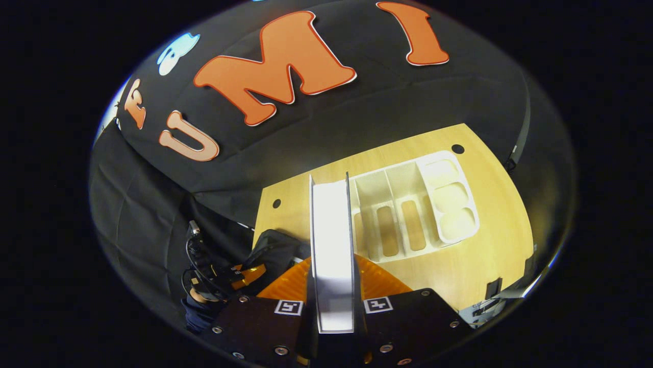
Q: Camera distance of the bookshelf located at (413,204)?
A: 47.4 centimetres
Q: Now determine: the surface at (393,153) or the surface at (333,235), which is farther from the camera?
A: the surface at (393,153)
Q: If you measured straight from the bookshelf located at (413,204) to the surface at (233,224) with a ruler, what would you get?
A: 117.0 centimetres
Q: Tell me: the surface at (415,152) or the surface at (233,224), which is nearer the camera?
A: the surface at (415,152)
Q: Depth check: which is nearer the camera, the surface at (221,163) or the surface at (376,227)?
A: the surface at (376,227)
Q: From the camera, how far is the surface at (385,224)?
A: 49.3 centimetres
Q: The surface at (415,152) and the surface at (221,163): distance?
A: 83.5 centimetres
